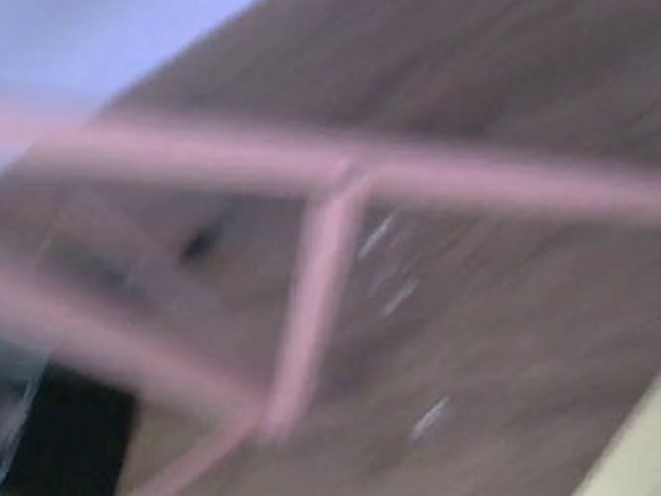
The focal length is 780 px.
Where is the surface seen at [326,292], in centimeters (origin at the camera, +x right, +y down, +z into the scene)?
(-0.1, 1.5, 25.8)

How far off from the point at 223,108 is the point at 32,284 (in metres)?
0.367

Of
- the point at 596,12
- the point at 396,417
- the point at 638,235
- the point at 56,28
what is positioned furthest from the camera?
the point at 56,28

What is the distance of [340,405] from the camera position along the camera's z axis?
372mm

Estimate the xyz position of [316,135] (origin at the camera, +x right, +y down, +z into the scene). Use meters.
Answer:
(-0.009, -0.071, 0.494)

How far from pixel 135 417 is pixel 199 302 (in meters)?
0.081

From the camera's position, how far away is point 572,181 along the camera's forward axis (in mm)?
251

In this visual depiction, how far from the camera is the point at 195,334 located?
485 millimetres

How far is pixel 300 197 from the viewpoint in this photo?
1.559 feet

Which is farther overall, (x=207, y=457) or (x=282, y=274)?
(x=282, y=274)

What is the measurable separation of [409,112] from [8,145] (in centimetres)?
26.7

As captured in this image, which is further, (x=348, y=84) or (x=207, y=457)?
(x=348, y=84)

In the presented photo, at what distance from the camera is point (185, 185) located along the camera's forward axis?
1.916ft

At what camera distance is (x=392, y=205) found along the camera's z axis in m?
0.415

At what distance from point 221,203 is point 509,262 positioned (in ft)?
0.828

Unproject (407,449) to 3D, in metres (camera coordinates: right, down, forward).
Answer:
(0.034, 0.087, 0.333)

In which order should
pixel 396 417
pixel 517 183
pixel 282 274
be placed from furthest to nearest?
pixel 282 274
pixel 396 417
pixel 517 183

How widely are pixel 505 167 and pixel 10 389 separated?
0.334 metres

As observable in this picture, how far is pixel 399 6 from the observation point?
1.635 ft

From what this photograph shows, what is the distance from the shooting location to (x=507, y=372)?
0.317 metres

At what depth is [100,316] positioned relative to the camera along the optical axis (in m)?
0.275

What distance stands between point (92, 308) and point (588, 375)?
0.604 ft

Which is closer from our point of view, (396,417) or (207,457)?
(396,417)
